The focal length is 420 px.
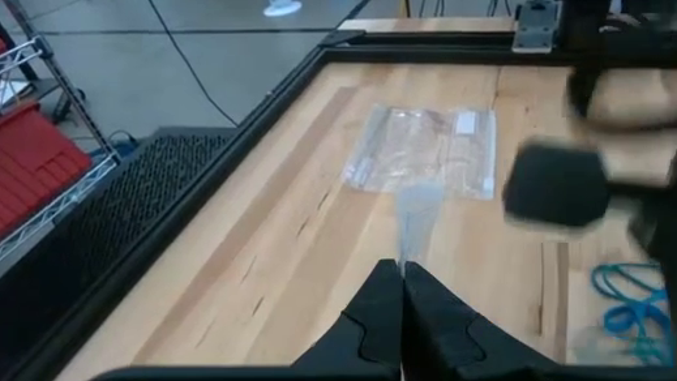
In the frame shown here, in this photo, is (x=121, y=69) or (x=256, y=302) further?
(x=121, y=69)

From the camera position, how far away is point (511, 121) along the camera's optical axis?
481 millimetres

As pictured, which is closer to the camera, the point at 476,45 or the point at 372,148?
the point at 372,148

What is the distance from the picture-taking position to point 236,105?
2.267 meters

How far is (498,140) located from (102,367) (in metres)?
0.429

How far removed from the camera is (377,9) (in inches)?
120.53

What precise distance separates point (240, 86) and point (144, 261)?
2161 mm

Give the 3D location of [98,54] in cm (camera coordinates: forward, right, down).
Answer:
(331.9, -180.7, -102.6)

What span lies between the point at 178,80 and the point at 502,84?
249.9 cm

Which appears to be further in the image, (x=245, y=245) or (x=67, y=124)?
(x=67, y=124)

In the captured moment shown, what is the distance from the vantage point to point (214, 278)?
0.381 m

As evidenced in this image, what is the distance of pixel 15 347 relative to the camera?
1.815 feet

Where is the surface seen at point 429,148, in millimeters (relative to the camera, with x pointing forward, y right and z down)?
(469, 102, -47)

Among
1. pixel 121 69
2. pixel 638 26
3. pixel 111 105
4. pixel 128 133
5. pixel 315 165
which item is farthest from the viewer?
pixel 121 69

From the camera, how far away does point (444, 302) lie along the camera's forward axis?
7.8 cm

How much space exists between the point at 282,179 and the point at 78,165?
993mm

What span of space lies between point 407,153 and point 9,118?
1.124 m

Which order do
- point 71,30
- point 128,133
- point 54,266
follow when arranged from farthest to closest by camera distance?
point 71,30 → point 128,133 → point 54,266

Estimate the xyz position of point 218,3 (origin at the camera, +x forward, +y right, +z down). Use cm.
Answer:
(385.8, -105.3, -165.0)

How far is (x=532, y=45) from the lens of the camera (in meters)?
0.568

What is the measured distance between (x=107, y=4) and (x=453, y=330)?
5.180 meters

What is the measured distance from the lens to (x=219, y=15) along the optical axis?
3569mm

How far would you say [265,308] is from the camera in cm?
34.5
